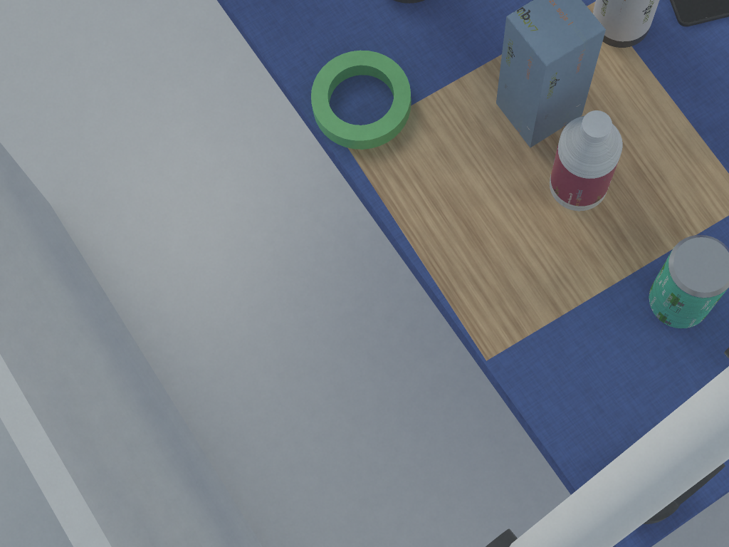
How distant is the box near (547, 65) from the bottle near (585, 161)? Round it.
roughly 11 centimeters
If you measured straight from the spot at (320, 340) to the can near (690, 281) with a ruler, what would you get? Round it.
roughly 109 centimeters
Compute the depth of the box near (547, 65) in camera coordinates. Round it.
roughly 120 centimeters
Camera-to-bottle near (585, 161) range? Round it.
roughly 124 centimeters
